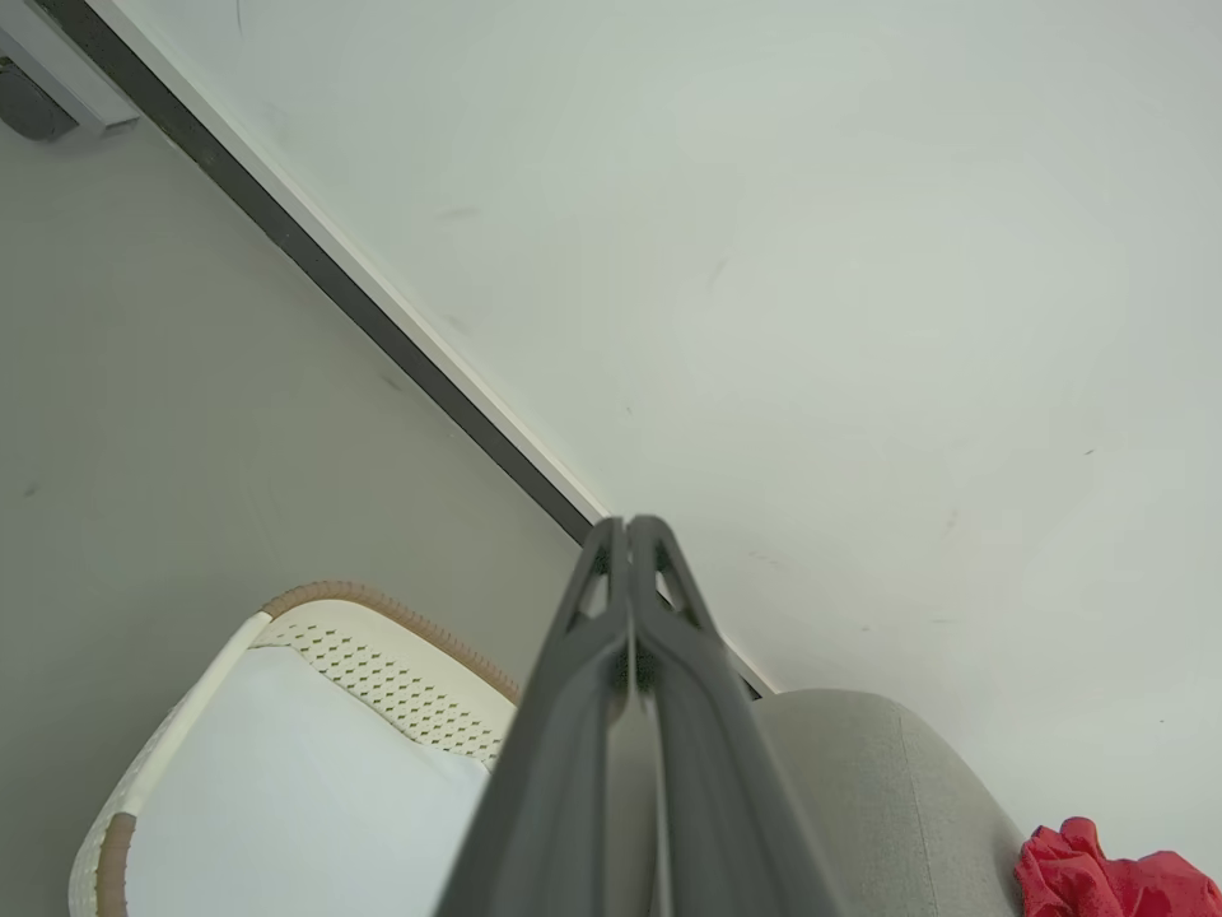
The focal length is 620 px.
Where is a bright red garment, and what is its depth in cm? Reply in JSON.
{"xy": [1081, 883], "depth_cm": 52.3}
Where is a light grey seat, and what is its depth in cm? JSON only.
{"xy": [917, 838], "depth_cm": 53.8}
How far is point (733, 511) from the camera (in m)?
0.812
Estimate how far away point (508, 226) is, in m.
0.637
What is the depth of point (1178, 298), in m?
0.572
